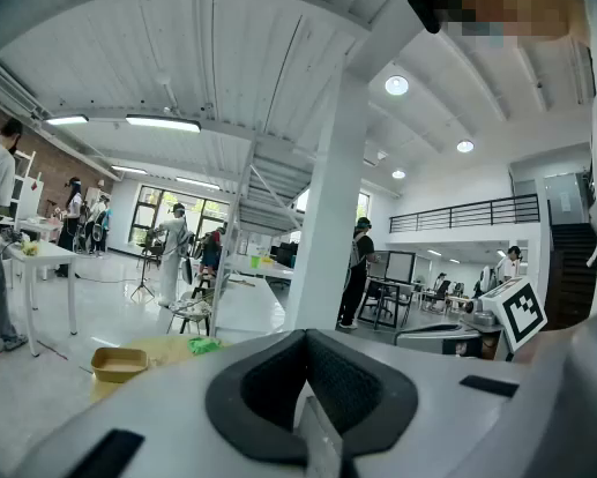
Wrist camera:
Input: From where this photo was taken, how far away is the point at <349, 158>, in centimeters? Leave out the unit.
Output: 102.0
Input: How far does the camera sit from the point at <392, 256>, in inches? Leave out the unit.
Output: 97.9
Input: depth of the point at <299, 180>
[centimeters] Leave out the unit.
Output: 170.4
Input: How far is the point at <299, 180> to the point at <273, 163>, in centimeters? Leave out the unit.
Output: 35.5
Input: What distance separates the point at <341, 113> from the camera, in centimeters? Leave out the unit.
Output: 102.5
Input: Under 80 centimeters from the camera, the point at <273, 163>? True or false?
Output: false
